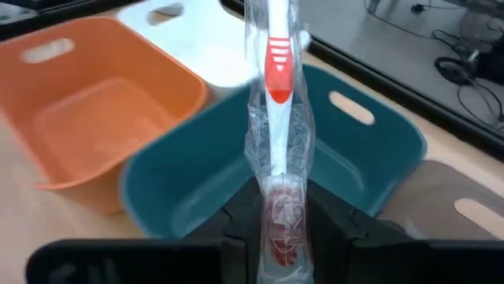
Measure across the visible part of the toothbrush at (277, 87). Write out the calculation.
Physical span ≈ 1.3 cm
Edges: (264, 87), (293, 87)
Span in the image = 293 − 264 = 29 px
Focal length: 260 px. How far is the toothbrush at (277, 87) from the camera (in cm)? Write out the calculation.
Distance from the camera = focal length × physical span ÷ span in the image = 260 × 1.3 ÷ 29 = 11.7 cm
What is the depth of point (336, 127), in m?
0.259
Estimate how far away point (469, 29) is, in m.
2.055
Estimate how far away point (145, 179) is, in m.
0.182
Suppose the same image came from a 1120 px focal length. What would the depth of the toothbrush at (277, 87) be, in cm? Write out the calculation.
Distance from the camera = focal length × physical span ÷ span in the image = 1120 × 1.3 ÷ 29 = 50.2 cm
